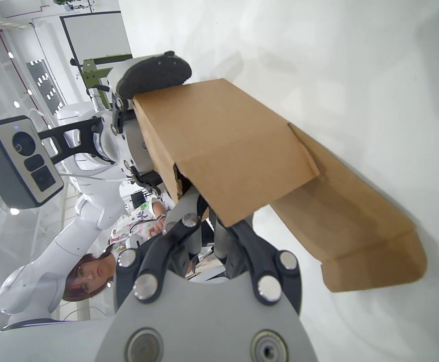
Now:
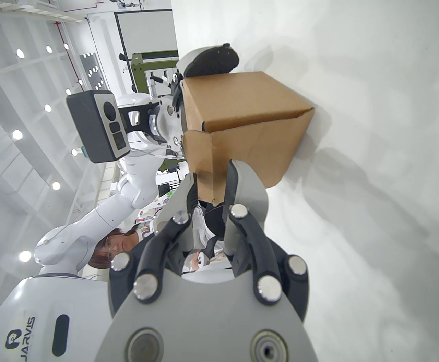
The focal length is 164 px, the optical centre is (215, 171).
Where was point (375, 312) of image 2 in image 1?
[364, 325]
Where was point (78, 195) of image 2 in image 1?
[41, 218]
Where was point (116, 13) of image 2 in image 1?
[62, 17]
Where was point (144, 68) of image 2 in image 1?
[98, 75]
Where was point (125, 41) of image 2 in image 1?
[75, 47]
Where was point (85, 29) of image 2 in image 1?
[31, 35]
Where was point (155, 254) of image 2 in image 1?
on the gripper
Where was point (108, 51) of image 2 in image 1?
[58, 56]
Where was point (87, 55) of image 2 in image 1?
[34, 62]
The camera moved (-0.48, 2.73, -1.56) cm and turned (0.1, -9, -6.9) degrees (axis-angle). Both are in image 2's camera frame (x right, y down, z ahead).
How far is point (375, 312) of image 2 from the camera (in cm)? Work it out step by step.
In image 1: (364, 325)
Lens distortion: too large to triangulate
Depth by eye ≈ 10.3 cm
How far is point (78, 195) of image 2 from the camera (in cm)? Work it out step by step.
In image 1: (41, 218)
Lens distortion: too large to triangulate
Depth by eye ≈ 484.4 cm
